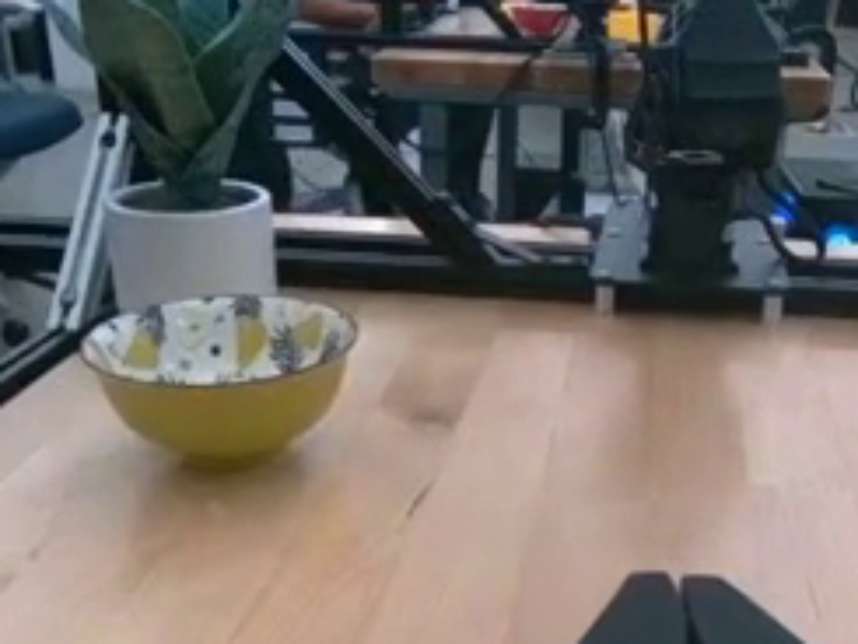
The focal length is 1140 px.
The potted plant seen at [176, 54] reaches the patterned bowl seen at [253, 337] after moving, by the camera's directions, 2.1 inches to the right, 6.2 inches down and 1.5 inches back.
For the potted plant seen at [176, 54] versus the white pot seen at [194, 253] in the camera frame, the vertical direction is up.
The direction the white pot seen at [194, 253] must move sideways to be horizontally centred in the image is right.
